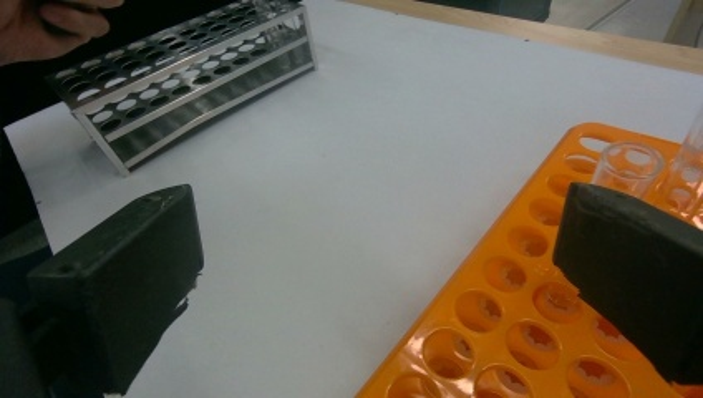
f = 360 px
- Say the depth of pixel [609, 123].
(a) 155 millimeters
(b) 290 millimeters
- b
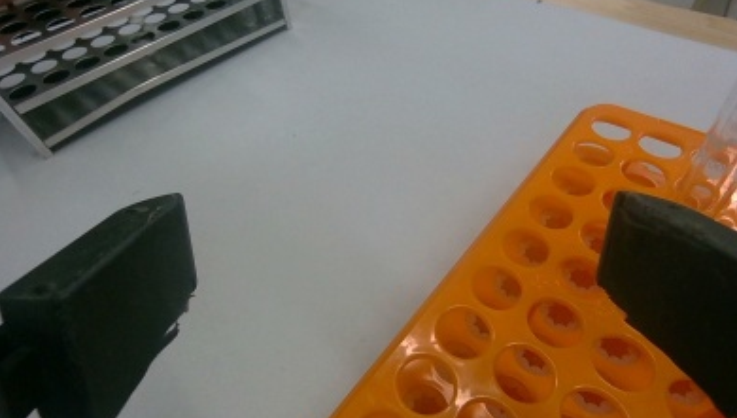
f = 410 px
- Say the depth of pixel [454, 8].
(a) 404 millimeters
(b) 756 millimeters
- a
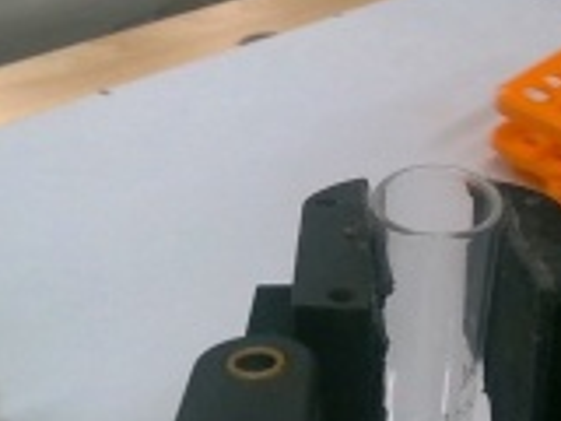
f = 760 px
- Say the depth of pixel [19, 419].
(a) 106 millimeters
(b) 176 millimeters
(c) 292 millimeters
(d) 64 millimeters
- c
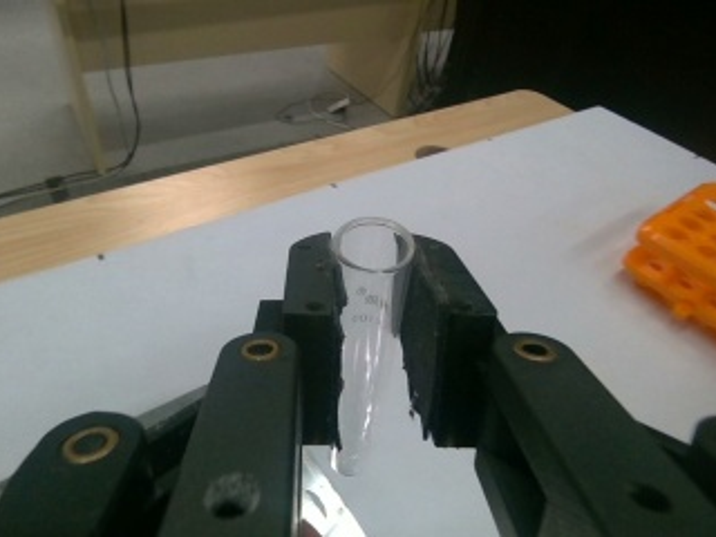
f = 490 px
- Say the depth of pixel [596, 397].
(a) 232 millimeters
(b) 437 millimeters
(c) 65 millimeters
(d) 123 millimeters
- c
